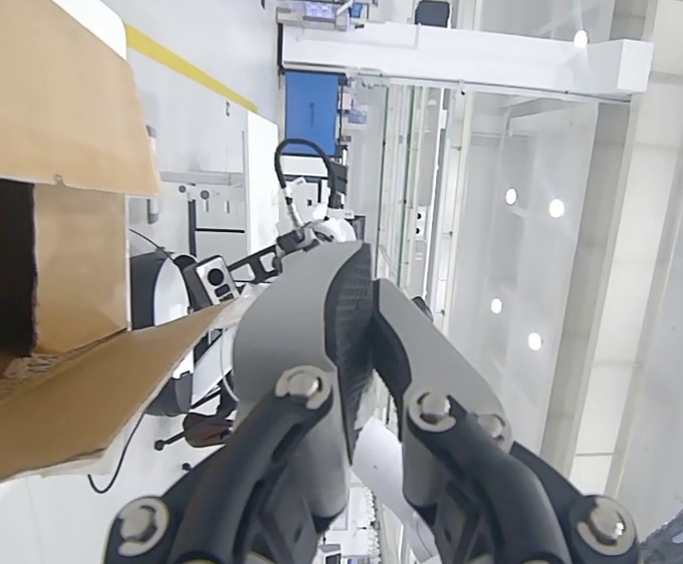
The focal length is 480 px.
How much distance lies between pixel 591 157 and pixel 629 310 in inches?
74.73

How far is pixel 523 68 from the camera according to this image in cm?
545.6

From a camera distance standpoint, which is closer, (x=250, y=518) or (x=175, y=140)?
(x=250, y=518)

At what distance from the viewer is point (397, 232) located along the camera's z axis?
7425 mm

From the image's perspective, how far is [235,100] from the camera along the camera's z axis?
4418 millimetres

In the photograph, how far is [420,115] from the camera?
7.087 m

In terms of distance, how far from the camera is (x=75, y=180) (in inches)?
11.74

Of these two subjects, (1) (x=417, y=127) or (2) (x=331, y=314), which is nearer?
(2) (x=331, y=314)

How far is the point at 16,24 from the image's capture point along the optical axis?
256 millimetres

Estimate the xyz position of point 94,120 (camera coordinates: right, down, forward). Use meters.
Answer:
(-0.172, -0.113, 0.336)

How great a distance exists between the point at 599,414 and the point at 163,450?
4.980 metres

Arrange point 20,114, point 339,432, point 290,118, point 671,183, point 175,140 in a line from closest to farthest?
1. point 339,432
2. point 20,114
3. point 175,140
4. point 671,183
5. point 290,118

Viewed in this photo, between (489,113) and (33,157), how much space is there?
7226 millimetres

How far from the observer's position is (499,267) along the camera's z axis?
23.375 feet

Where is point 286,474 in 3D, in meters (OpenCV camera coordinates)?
(-0.010, 0.034, 0.083)

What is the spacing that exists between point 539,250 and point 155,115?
17.428 feet

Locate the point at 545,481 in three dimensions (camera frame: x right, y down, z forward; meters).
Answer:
(0.033, 0.033, 0.075)

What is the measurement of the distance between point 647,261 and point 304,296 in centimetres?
606.0

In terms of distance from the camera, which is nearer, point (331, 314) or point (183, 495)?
point (183, 495)

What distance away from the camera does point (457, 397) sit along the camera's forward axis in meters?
0.094

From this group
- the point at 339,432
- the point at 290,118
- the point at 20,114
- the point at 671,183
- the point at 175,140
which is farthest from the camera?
the point at 290,118

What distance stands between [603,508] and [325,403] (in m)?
0.049

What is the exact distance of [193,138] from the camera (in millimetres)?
3282
